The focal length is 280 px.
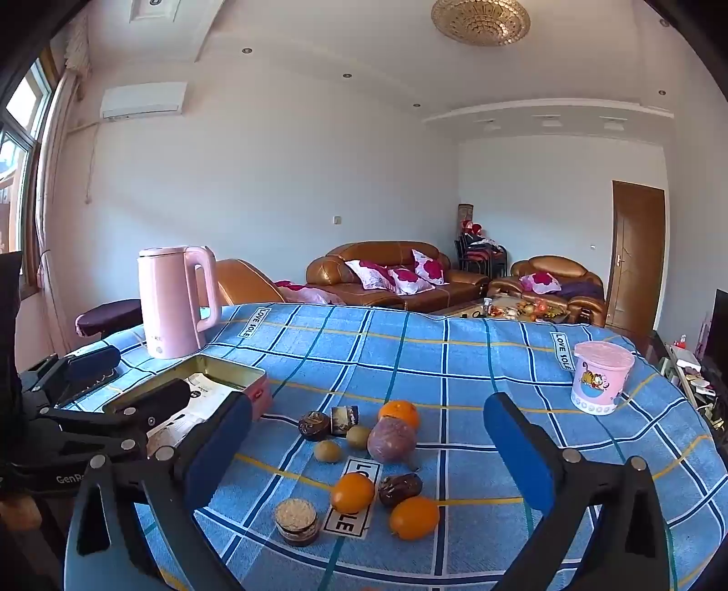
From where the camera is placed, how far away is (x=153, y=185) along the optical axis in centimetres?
158.8

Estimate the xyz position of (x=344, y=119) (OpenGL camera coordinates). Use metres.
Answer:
(-0.259, 2.203, -2.615)

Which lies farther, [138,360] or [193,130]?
[193,130]

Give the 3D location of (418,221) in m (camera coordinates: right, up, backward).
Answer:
(0.717, 1.282, -3.709)

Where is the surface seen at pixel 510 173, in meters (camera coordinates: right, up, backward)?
(2.237, 2.188, -3.565)

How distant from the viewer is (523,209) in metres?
3.565

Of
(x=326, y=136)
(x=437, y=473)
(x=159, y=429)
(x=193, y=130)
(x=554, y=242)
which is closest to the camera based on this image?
(x=437, y=473)

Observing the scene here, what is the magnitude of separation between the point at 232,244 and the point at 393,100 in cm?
276.7

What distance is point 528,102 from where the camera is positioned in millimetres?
2296

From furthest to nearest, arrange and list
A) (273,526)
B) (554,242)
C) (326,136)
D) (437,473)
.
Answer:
(554,242), (326,136), (437,473), (273,526)

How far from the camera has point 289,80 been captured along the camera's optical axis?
6.755ft

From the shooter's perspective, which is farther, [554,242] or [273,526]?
[554,242]

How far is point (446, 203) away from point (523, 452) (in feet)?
14.861

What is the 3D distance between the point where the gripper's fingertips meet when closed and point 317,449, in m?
0.164

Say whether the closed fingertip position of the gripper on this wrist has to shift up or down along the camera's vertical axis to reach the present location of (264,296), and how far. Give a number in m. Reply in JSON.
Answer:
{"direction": "up", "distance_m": 0.115}

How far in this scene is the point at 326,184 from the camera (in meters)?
2.697

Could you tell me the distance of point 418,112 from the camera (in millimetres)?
3195

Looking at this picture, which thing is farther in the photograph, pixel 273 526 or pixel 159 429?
pixel 159 429

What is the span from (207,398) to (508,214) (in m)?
4.499

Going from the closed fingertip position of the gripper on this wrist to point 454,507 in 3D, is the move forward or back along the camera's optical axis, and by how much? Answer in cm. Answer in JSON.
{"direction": "forward", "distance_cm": 6.1}

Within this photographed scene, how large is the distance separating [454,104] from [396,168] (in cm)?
131.6

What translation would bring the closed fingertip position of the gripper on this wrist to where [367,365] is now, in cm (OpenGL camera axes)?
(0.0, -4.8, -31.2)

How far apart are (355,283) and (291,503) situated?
243.2 centimetres

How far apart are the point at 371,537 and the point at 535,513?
0.142m

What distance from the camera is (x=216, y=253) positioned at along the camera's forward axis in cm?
213.2

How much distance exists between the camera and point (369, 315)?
1.810ft

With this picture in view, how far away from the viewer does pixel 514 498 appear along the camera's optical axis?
184 mm
